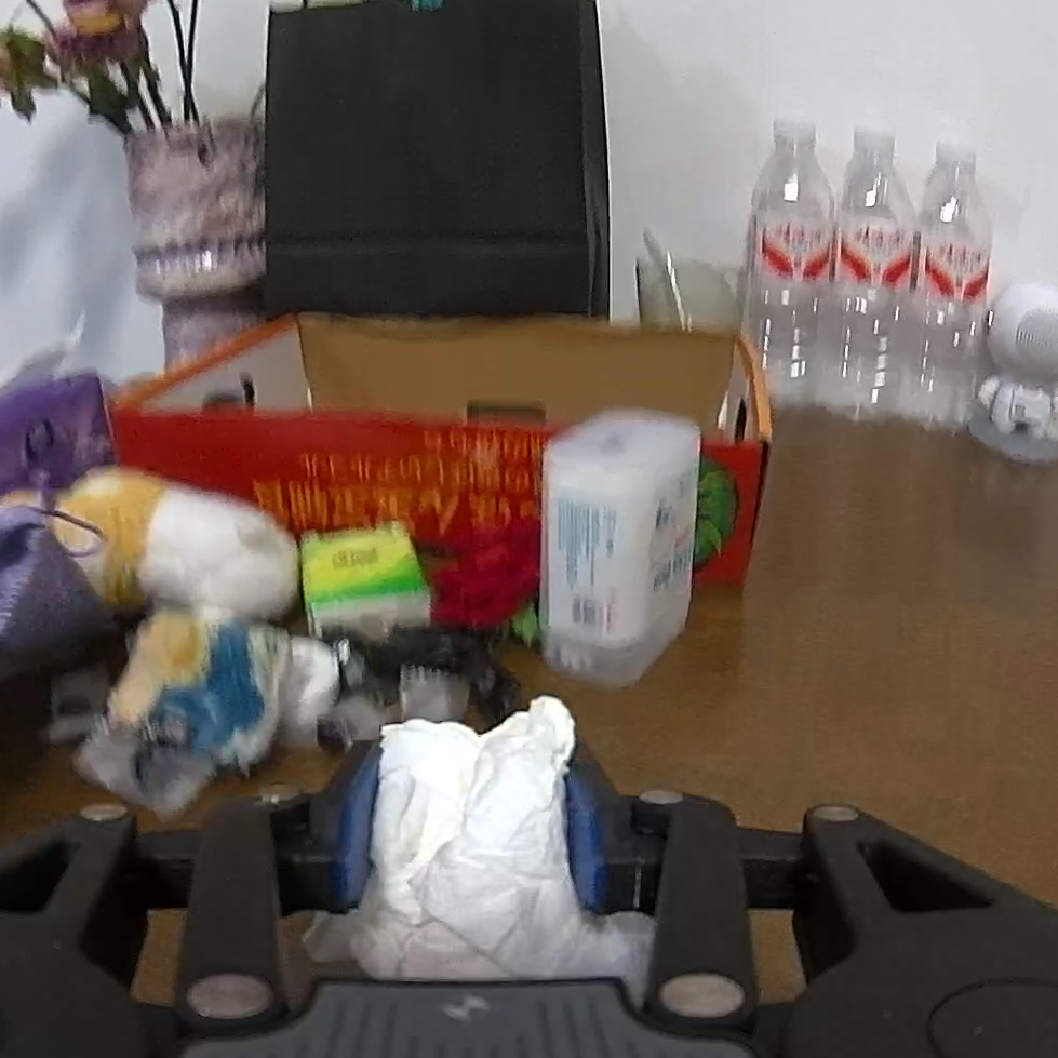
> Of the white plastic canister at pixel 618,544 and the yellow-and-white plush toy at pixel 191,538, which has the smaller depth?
the white plastic canister
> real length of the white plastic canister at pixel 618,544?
4.0 in
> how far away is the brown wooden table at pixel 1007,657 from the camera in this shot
11.2 in
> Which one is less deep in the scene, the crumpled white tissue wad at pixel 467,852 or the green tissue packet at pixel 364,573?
the crumpled white tissue wad
